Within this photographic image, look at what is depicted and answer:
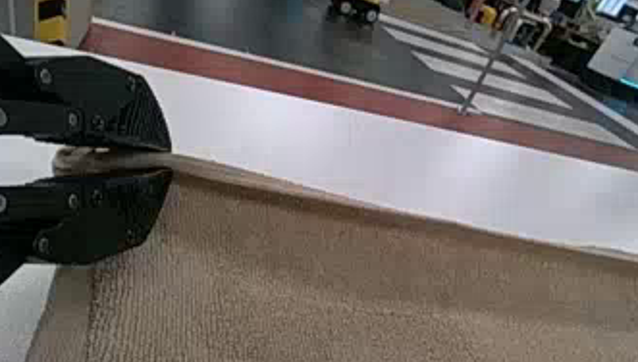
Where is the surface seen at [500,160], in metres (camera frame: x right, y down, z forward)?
(0.214, -0.024, 0.497)

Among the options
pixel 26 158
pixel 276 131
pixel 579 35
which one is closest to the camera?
pixel 26 158

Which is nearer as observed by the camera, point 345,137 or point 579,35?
point 345,137

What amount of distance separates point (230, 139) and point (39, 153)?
0.129 meters

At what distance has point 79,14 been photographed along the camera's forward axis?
199.2 centimetres

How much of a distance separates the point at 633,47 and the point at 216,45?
7.227 m

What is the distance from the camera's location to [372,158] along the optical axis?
39.0 cm

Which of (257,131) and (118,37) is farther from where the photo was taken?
(118,37)

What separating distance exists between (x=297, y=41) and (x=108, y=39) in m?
1.675

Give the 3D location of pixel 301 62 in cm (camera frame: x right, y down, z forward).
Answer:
(-13.5, -91.4, 317.1)

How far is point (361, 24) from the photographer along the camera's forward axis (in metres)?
5.132

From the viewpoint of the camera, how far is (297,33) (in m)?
3.844

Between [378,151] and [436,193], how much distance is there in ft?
0.226

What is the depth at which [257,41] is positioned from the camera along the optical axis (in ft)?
10.564

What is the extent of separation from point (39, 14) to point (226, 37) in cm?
155.3

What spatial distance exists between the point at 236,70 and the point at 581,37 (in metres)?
7.116

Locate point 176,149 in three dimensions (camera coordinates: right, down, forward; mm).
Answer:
(-100, -22, 291)

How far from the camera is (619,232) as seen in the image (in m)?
0.455

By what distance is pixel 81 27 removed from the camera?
6.973 feet

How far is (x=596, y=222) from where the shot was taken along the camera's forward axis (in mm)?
455

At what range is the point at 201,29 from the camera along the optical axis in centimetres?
301.2

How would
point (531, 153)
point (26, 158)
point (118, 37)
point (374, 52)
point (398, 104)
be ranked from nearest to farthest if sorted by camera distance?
point (26, 158)
point (531, 153)
point (118, 37)
point (398, 104)
point (374, 52)
